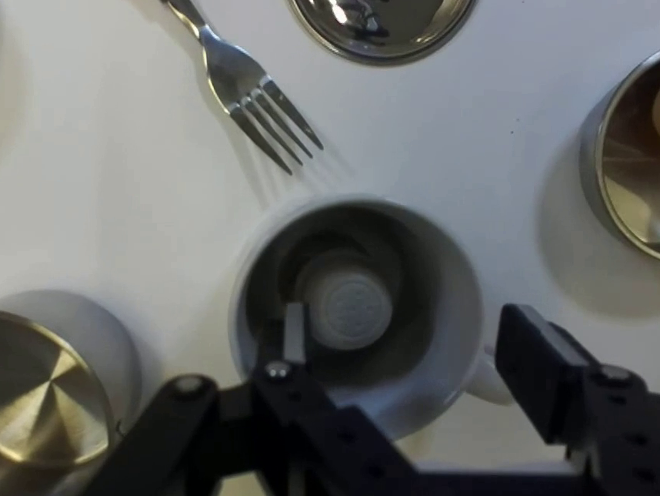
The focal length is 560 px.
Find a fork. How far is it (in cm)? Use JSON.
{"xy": [247, 92], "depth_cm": 25.5}
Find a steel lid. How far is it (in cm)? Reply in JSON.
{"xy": [380, 30], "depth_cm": 25.4}
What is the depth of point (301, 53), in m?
0.256
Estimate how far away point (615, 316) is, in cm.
27.7
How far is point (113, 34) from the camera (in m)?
0.253
